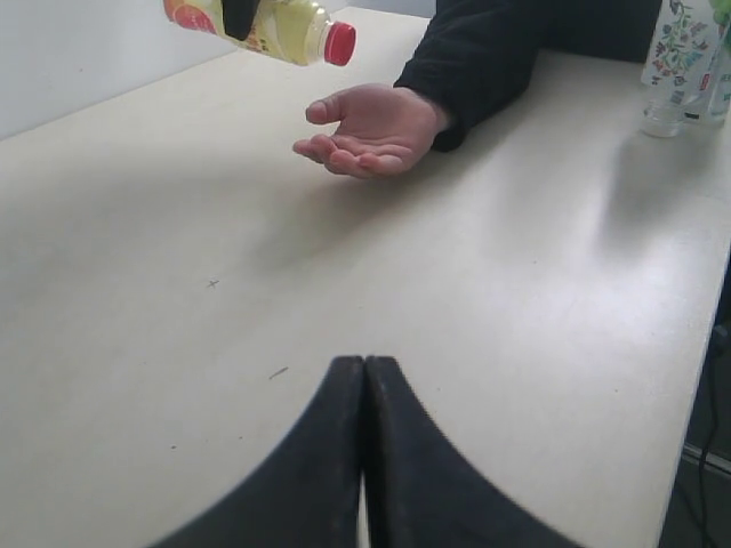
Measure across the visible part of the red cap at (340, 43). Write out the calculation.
Real span ~ 3.4 cm
Endpoints: (334, 64), (346, 24)
Apparent span = sqrt((346 - 334)**2 + (64 - 24)**2) = 42 px
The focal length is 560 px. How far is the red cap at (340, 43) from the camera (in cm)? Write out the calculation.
Depth = focal length * real span / apparent span = 560 * 3.4 / 42 = 45.3 cm
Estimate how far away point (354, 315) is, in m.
0.386
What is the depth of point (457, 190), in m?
0.514
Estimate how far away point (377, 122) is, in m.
0.500
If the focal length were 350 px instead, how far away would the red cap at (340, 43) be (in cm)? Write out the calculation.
Depth = focal length * real span / apparent span = 350 * 3.4 / 42 = 28.3 cm
